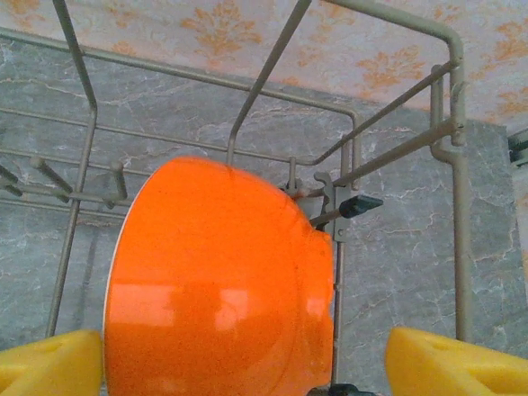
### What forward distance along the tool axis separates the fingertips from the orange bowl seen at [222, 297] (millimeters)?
13

